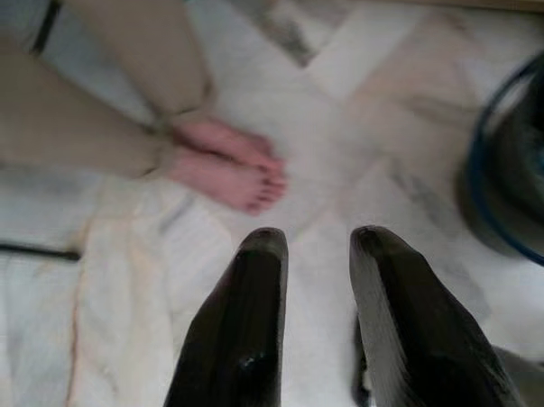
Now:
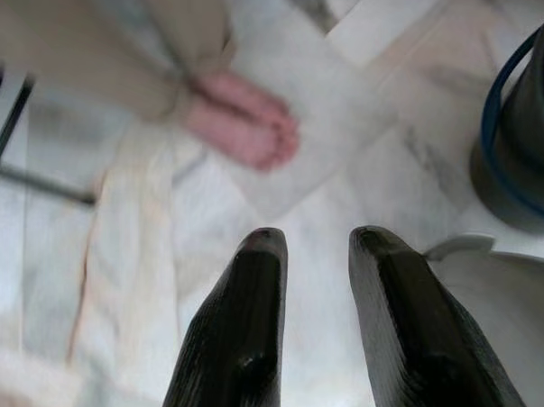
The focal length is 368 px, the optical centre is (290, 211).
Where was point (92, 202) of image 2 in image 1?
[76, 258]
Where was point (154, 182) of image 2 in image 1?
[141, 231]
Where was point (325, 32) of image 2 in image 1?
[303, 66]
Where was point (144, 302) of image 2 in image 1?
[141, 357]
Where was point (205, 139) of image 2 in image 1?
[190, 186]
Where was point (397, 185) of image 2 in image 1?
[388, 219]
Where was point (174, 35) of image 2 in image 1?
[154, 95]
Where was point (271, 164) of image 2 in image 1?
[260, 205]
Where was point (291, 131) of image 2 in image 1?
[278, 171]
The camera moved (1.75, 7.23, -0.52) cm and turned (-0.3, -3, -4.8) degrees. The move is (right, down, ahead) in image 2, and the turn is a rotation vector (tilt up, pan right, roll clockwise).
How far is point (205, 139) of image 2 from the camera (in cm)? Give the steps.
In image 1: (190, 186)
Lens distortion: small
Without the rotation = (190, 186) rotated by (0.3, 3, 4.8) degrees = (213, 177)
Shift in y = 177 - 139 = 38 px
Pixels from centre = 177 - 211 = -34 px
Depth = (focal length * move down - pixels from centre * move ahead) / shift = (368 * 7.23 - (-34) * (-0.52)) / 38 = (2660.64 - 17.68) / 38 = 2642.96 / 38 = 69.6 cm
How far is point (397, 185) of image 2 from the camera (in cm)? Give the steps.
In image 1: (388, 219)
Lens distortion: small
Without the rotation = (388, 219) rotated by (0.3, 3, 4.8) degrees = (408, 226)
Shift in y = 226 - 185 = 41 px
Pixels from centre = 226 - 211 = 15 px
Depth = (focal length * move down - pixels from centre * move ahead) / shift = (368 * 7.23 - 15 * (-0.52)) / 41 = (2660.64 - (-7.8)) / 41 = 2668.44 / 41 = 65.1 cm
